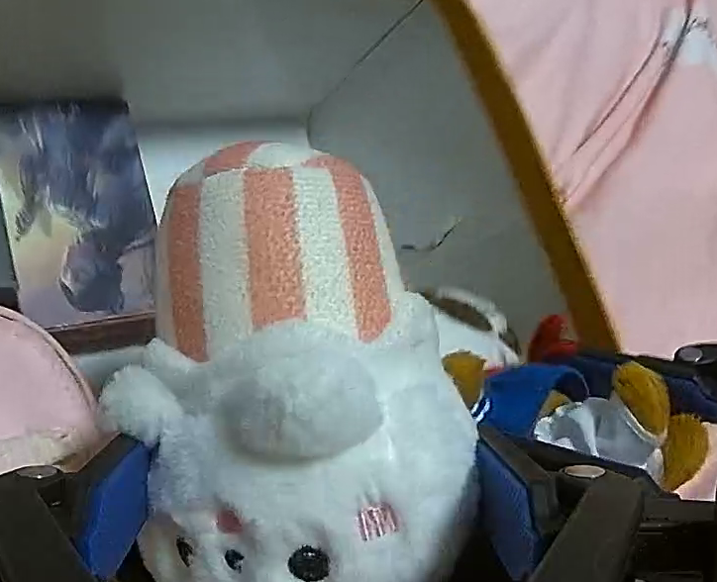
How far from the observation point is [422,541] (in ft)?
0.380

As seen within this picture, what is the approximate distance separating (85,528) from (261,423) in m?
0.034

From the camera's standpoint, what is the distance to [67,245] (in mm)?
233

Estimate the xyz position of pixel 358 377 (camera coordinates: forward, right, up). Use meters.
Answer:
(0.122, 0.000, -0.014)

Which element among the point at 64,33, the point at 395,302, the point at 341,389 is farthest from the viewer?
the point at 64,33

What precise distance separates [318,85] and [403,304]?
19.3 cm

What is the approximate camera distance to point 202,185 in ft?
0.463

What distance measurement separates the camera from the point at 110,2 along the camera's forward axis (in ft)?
0.683

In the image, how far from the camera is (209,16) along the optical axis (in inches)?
9.28

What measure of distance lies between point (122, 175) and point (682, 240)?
1.040 ft

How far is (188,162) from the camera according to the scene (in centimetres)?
29.8

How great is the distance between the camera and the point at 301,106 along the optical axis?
0.322 meters

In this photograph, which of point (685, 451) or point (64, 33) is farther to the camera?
point (64, 33)

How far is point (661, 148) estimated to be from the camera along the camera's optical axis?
47.1 cm

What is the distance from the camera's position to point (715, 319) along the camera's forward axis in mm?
358

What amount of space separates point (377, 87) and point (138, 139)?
3.98 inches

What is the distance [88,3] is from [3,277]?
3.48 inches

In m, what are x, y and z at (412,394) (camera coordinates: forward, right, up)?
(0.128, 0.009, -0.018)

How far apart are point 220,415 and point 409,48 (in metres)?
0.203

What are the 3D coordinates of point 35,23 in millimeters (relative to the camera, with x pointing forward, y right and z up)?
(202, -99, 82)

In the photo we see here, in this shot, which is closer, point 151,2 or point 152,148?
point 151,2

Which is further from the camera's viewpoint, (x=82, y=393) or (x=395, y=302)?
(x=82, y=393)

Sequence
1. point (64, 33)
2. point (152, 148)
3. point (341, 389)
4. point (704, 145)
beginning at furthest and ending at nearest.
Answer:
point (704, 145), point (152, 148), point (64, 33), point (341, 389)
